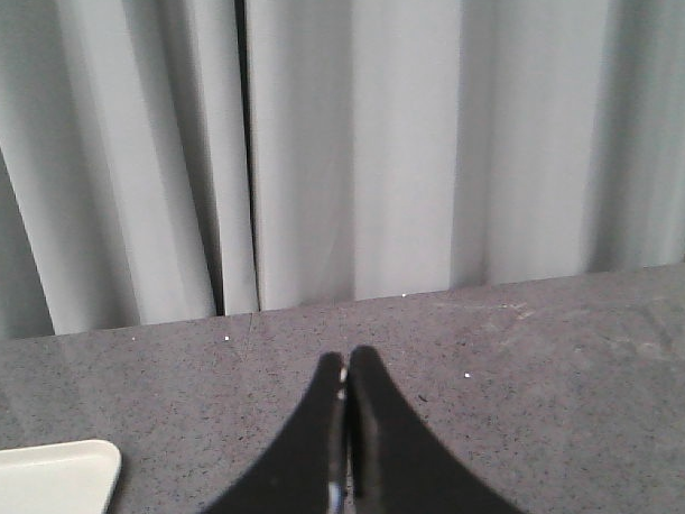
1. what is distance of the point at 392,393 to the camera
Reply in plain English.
In this image, the depth of the point at 392,393 is roughly 3.7 inches.
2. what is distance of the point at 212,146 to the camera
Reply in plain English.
In this image, the depth of the point at 212,146 is roughly 23.1 inches.
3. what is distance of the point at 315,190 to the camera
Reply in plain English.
In this image, the depth of the point at 315,190 is roughly 25.3 inches.
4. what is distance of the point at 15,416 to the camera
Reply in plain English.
In this image, the depth of the point at 15,416 is roughly 20.9 inches.
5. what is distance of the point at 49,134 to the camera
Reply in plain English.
In this image, the depth of the point at 49,134 is roughly 23.0 inches.
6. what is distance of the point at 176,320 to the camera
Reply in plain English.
In this image, the depth of the point at 176,320 is roughly 26.4 inches.
